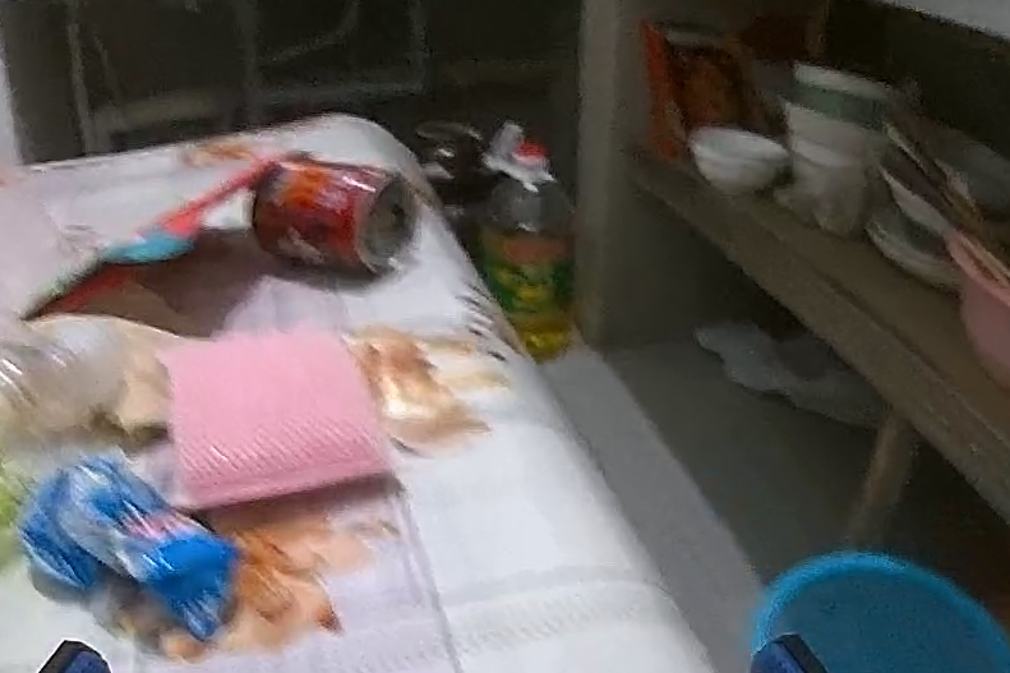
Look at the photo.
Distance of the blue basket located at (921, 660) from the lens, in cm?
about 59.1 centimeters
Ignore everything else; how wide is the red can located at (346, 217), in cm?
about 6.0 centimeters
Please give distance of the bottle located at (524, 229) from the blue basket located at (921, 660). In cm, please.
about 82.0 centimeters
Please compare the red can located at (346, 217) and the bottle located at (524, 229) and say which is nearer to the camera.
the red can
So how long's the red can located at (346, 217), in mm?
about 95 millimeters
